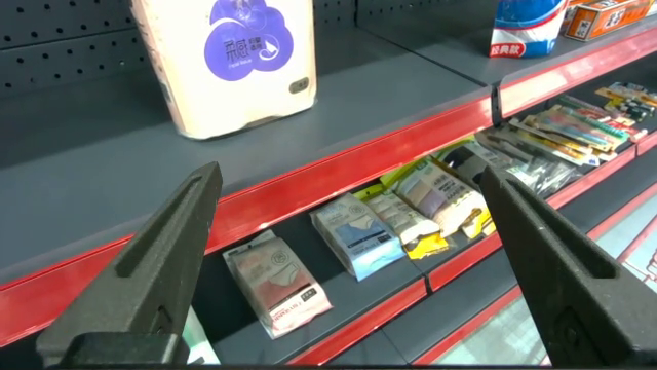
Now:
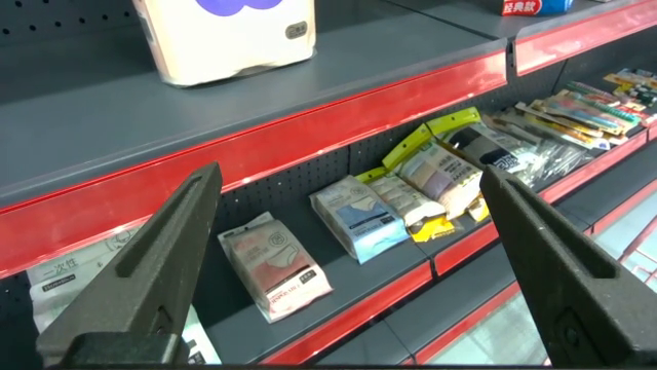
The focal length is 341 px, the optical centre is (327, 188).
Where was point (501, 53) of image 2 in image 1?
[487, 99]
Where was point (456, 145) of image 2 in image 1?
[450, 164]
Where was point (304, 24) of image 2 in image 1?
[306, 79]
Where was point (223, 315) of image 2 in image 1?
[228, 330]
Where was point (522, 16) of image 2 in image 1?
[507, 58]
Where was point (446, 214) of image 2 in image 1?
[440, 232]
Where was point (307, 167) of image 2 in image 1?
hidden
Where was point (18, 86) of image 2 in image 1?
[49, 138]
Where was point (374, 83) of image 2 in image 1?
[369, 136]
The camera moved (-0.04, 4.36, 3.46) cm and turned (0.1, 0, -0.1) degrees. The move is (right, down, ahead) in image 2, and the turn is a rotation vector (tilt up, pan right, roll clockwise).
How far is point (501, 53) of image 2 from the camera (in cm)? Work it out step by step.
Same point in image 1: (487, 99)
Lens distortion: small
With the camera's turn undone = (487, 99) rotated by (-0.1, 0, 0.1) degrees = (487, 100)
Disparity in y = 100 - 53 = 47 px
Pixels from centre = 100 - 188 = -88 px
Depth = (focal length · move down - pixels from centre · move ahead) / disparity = (341 · 4.36 - (-88) · 3.46) / 47 = (1486.76 - (-304.48)) / 47 = 1791.24 / 47 = 38.1 cm
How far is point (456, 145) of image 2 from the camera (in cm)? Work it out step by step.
Same point in image 1: (450, 164)
Lens distortion: small
With the camera's turn undone = (450, 164) rotated by (-0.1, 0, 0.1) degrees = (450, 165)
Disparity in y = 165 - 145 = 20 px
Pixels from centre = 165 - 188 = -23 px
Depth = (focal length · move down - pixels from centre · move ahead) / disparity = (341 · 4.36 - (-23) · 3.46) / 20 = (1486.76 - (-79.58)) / 20 = 1566.34 / 20 = 78.3 cm
